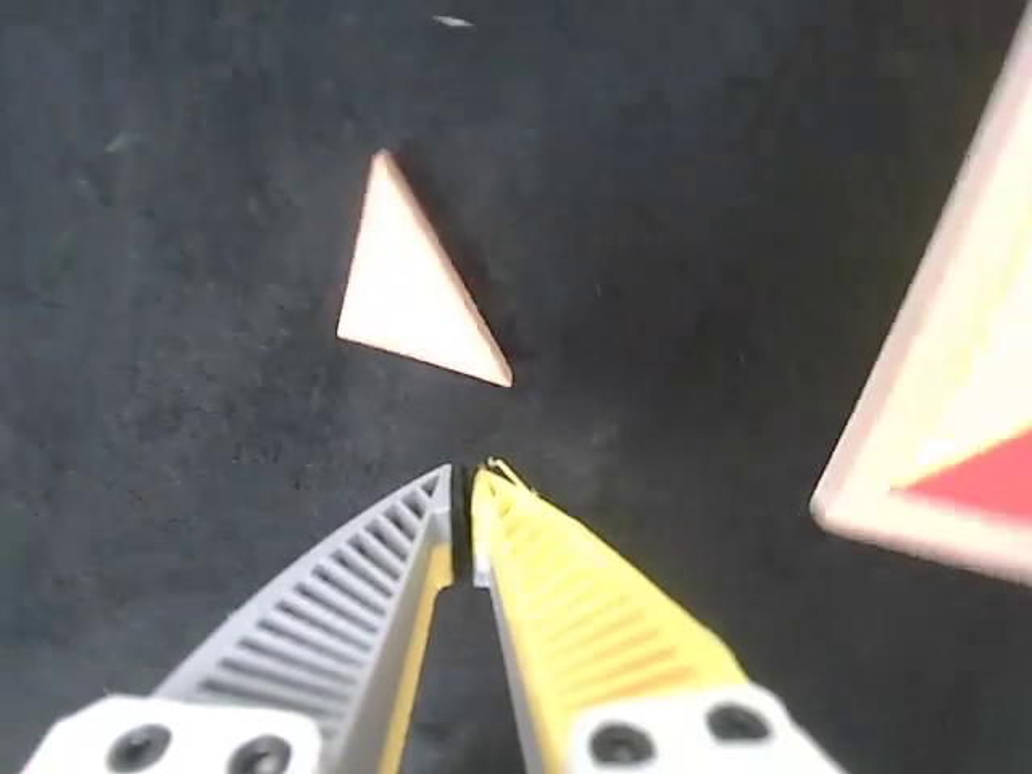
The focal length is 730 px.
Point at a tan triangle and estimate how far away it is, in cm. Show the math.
Location: (411, 292)
Opposite edges: (337, 328), (452, 264)
Span in pixels = sqrt((452 - 337)^2 + (328 - 264)^2) = 132 px
Real span: about 2.7 cm
Distance from the camera = focal length * real span / span in pixels = 730 * 2.7 / 132 = 14.9 cm
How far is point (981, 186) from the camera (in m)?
0.13
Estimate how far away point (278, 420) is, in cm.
15.5
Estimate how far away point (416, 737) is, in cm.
19.2
